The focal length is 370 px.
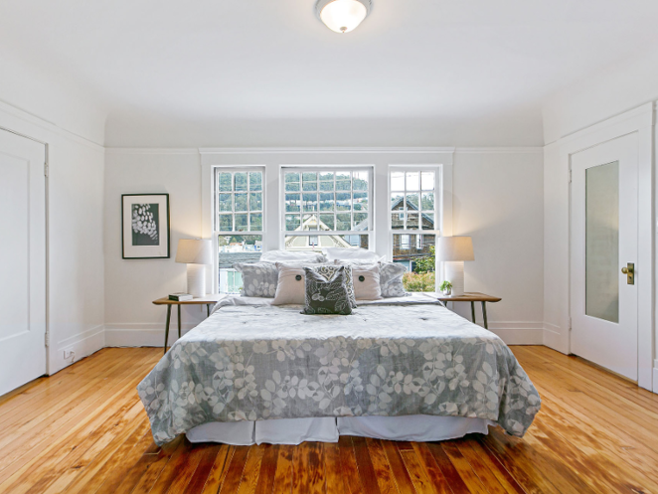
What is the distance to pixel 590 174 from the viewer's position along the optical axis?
3665 millimetres

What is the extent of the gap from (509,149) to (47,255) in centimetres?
490

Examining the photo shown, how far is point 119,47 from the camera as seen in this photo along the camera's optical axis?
270cm

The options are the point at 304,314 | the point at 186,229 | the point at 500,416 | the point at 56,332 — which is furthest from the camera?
the point at 186,229

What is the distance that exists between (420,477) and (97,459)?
173cm

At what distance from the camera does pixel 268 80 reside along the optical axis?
329 cm

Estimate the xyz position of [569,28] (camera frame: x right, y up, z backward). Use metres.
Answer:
(1.61, 1.47, -2.53)

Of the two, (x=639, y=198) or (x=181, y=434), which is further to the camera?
(x=639, y=198)

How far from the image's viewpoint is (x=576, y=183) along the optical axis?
383 cm

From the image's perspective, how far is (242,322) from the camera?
2.57 m

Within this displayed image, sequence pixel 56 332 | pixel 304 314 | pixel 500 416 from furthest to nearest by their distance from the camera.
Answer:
pixel 56 332, pixel 304 314, pixel 500 416

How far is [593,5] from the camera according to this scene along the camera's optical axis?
2287 millimetres

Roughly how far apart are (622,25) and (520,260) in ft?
8.08

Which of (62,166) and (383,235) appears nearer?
(62,166)

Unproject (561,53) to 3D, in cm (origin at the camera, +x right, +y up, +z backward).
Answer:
(177, 148, -288)

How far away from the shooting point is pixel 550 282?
4.23 metres

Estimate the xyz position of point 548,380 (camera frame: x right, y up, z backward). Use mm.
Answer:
(1860, -1133, -3193)

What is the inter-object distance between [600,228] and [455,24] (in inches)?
95.0

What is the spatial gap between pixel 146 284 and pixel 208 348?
2546 millimetres

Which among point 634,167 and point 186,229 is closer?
point 634,167

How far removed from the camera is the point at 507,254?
434cm

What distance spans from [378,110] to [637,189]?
8.01 feet

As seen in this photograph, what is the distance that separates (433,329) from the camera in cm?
236
